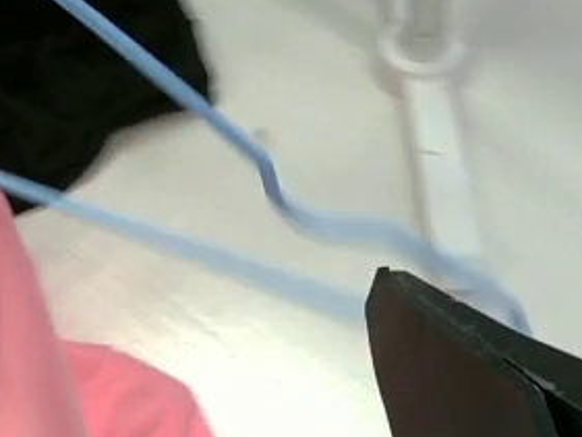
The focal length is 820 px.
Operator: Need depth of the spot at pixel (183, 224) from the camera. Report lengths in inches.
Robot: around 21.1 inches
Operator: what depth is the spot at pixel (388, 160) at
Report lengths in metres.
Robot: around 0.567 metres
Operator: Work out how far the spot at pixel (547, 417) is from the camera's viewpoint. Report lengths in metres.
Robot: around 0.088 metres
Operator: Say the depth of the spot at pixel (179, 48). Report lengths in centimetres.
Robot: around 58.5 centimetres
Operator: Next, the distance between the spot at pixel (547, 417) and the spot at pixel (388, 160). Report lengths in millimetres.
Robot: around 484 millimetres
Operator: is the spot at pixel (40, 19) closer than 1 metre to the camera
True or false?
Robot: true
